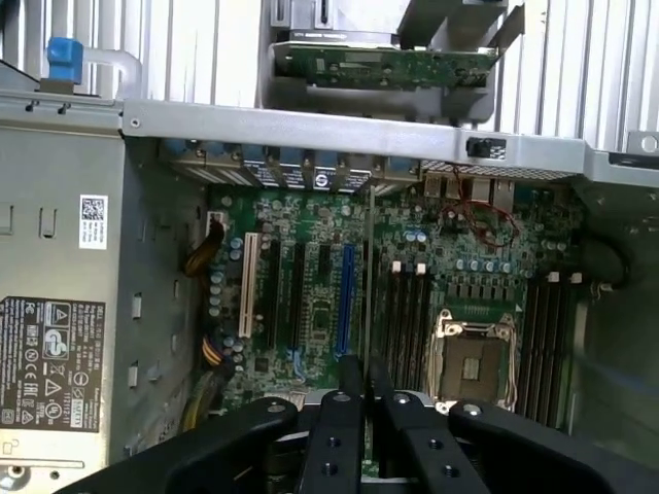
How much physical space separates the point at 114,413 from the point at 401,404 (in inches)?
6.52

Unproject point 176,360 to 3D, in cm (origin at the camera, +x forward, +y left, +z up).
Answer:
(29.9, 11.2, -8.1)

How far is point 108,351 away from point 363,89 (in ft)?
0.91

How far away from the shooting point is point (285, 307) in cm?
34.7

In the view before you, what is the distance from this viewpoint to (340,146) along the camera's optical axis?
0.19 meters

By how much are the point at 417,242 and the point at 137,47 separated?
295 millimetres

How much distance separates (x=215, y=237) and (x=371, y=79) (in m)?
0.18

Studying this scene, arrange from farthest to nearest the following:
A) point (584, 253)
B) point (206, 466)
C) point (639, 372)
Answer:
point (584, 253), point (639, 372), point (206, 466)

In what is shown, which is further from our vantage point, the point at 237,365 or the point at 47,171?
the point at 237,365

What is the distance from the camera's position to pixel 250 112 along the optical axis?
0.19 metres

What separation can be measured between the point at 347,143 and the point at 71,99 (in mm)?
132

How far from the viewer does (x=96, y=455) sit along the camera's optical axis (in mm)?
200

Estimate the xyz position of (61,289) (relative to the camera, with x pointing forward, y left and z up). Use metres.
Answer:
(0.194, 0.129, -0.018)

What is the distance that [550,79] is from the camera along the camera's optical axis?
1.222 ft

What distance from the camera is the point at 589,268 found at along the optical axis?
34.7 centimetres

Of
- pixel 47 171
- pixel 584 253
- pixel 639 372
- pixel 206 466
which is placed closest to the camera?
pixel 206 466

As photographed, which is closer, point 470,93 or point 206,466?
point 206,466

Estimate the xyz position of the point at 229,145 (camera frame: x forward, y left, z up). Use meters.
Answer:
(0.218, 0.054, 0.057)

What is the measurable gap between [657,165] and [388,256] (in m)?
0.19

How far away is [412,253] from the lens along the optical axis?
0.35m

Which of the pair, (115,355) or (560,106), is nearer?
(115,355)

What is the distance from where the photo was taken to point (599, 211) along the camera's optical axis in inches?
12.08

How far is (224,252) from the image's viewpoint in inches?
13.50
